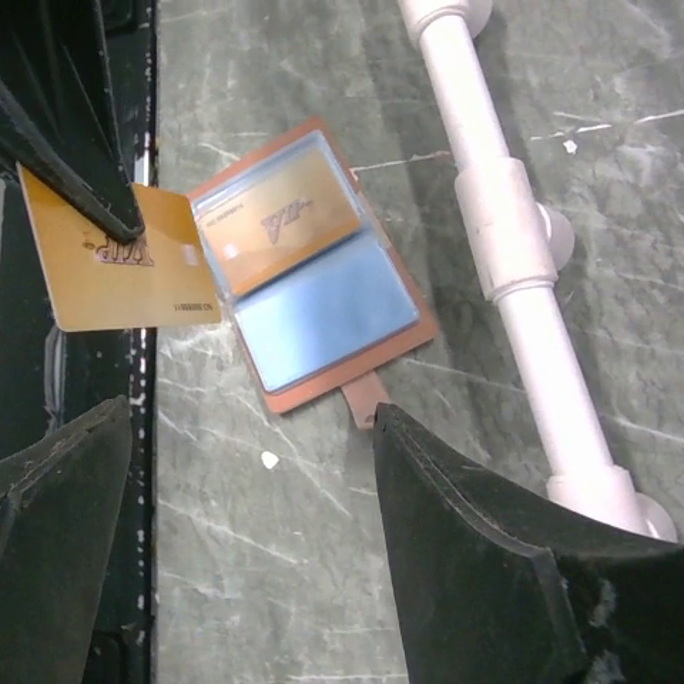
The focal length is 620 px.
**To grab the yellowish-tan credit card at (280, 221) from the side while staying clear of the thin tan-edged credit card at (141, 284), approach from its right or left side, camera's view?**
Right.

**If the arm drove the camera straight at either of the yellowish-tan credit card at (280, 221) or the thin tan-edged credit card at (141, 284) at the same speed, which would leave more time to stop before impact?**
The yellowish-tan credit card.

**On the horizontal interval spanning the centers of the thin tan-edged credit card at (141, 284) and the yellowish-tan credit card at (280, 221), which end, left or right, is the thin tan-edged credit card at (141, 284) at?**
Left.

